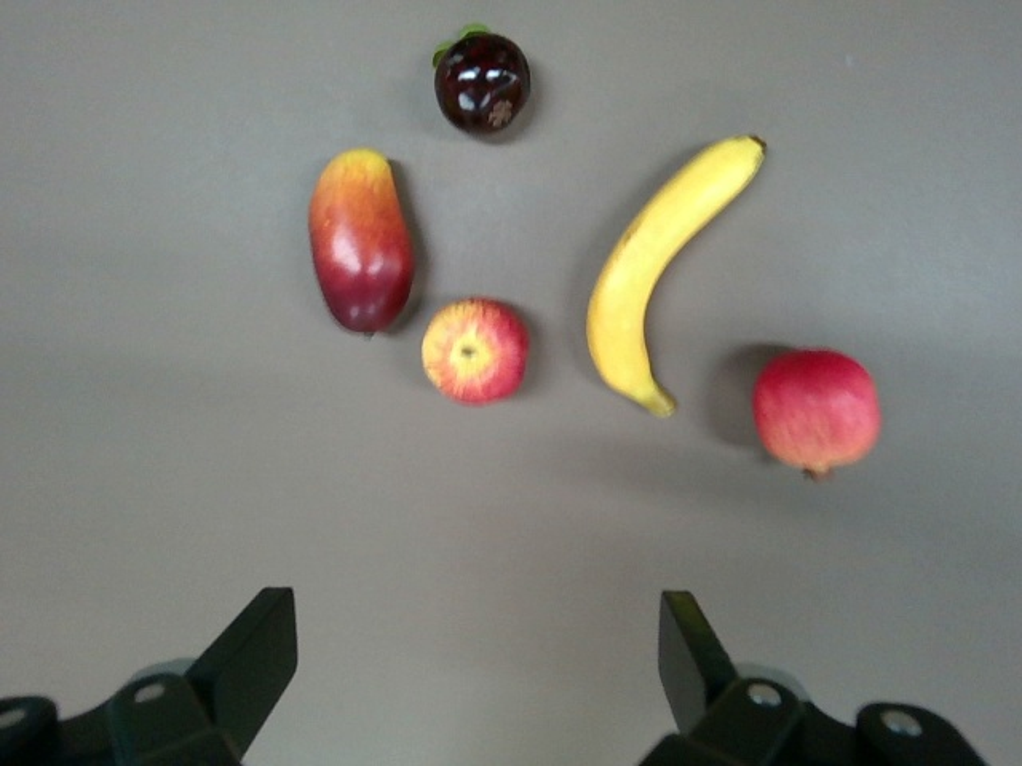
the apple at x=476, y=339 est. width	68 millimeters
viewer distance to the apple at x=476, y=339	394 millimeters
